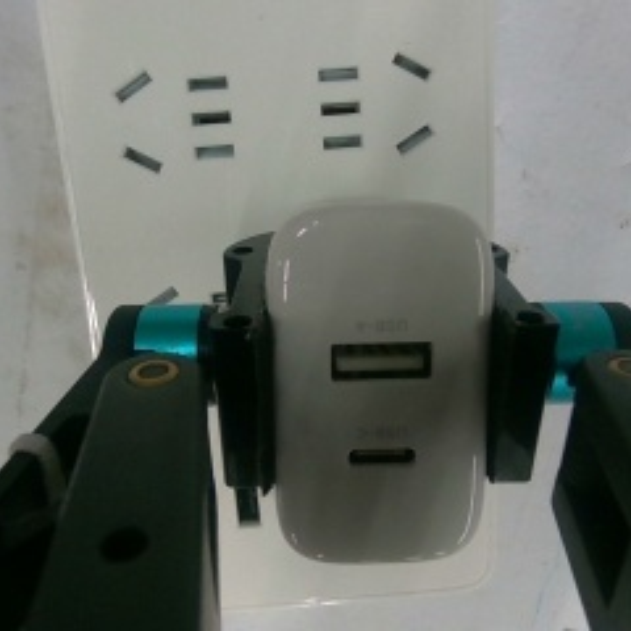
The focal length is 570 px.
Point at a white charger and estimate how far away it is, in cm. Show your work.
Position in the image: (379, 269)
Endpoints: (379, 203), (379, 561)
Span in the image = 561 - 203 = 358 px
True span ≈ 5.7 cm
Depth = focal length · true span / span in the image = 570 · 5.7 / 358 = 9.1 cm
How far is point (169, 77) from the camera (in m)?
0.11
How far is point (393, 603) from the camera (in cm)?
17.1
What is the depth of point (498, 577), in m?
0.17
